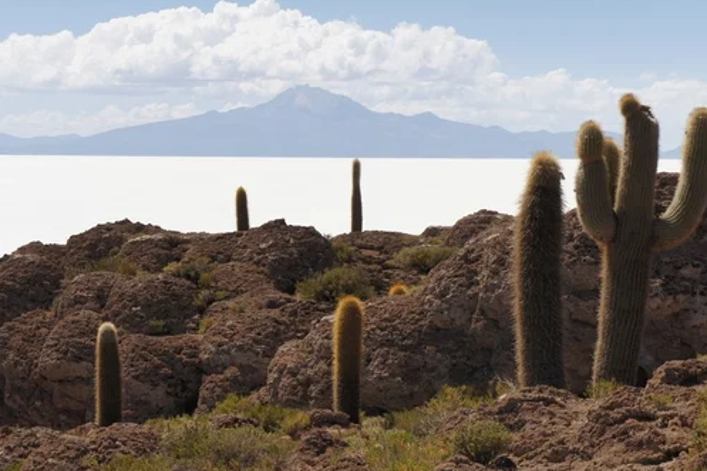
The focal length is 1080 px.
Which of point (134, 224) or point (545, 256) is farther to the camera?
point (134, 224)

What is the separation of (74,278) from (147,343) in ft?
11.8

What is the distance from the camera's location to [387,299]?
1548 centimetres

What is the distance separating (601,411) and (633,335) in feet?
9.64

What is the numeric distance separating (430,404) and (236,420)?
219cm

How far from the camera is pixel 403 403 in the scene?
45.4 ft

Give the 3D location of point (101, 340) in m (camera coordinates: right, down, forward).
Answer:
(-3.20, 1.34, 13.59)

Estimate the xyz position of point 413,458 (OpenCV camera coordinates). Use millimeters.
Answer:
(475, 1777, 8553)

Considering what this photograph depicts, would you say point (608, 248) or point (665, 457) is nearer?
point (665, 457)

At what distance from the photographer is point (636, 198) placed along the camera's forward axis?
459 inches

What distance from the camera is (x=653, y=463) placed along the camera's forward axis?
7716 millimetres

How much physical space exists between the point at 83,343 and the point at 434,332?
19.4 ft

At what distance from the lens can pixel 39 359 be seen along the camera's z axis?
17176 millimetres

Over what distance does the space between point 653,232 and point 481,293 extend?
2984mm

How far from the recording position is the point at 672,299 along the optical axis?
1323 cm

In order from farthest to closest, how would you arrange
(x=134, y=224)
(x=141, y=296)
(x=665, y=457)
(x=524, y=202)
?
(x=134, y=224), (x=141, y=296), (x=524, y=202), (x=665, y=457)

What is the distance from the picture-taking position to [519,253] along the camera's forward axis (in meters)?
11.9

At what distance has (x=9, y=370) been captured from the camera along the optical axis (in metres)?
17.9

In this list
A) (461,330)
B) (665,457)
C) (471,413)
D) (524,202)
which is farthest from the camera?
(461,330)

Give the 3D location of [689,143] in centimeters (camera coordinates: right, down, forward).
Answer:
(364, -100, 1177)

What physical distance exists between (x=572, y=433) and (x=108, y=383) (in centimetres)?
692

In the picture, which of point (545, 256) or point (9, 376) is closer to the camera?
point (545, 256)

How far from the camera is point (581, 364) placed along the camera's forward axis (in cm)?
1374
